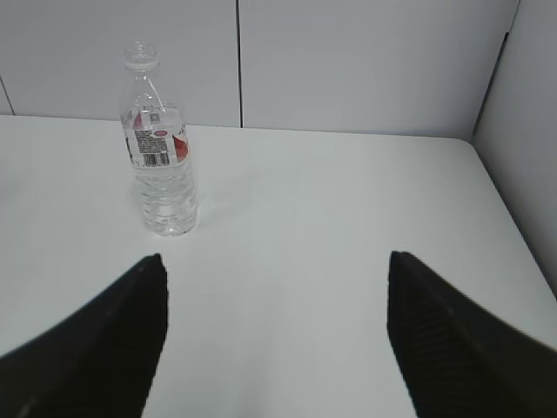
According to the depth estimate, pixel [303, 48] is twenty-five inches from the camera.
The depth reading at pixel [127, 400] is four inches.
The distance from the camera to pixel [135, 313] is four inches.
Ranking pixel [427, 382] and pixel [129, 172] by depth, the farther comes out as pixel [129, 172].
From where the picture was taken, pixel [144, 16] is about twenty-four inches away.
